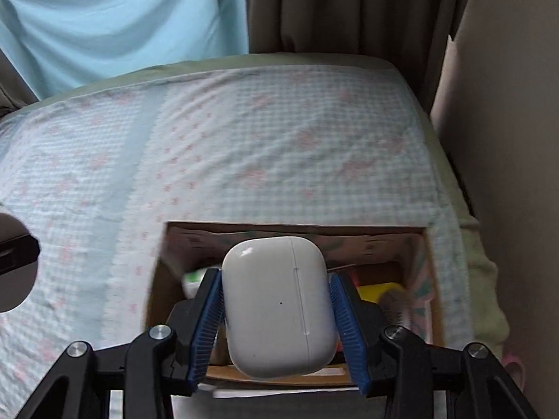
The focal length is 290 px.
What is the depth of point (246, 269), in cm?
10.9
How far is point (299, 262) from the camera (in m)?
0.112
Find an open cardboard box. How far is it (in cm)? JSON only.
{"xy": [426, 261], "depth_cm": 28.4}
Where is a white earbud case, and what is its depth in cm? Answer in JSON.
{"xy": [280, 307], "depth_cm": 10.2}
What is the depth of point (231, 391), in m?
0.237
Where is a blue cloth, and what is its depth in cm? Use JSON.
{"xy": [111, 2], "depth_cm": 69.5}
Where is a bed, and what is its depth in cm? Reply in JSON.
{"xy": [228, 147], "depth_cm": 52.2}
